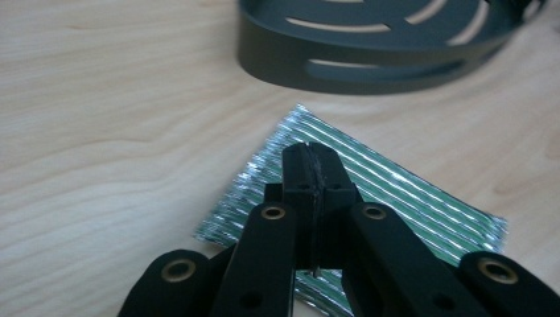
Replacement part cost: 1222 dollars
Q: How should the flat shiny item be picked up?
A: Gently, by one edge
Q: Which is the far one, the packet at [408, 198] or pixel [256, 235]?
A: The packet at [408, 198]
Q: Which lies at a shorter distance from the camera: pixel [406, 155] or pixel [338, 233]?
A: Pixel [338, 233]
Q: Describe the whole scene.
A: A black gripper reaches in from the bottom of the view over a pale wooden surface. Beneath its closed tip lies a shiny, ridged item with a silvery green look. Behind it is part of a dark, rounded container with slots cut into it.
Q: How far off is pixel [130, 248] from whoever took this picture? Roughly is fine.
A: 13 centimetres
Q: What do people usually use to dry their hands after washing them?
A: A towel
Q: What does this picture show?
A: It shows a black gripper above a shiny, flat, ridged item on a light wood-grain surface, with a dark slotted container nearby.
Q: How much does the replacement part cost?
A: 1222 dollars
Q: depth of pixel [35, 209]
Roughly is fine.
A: 13 centimetres
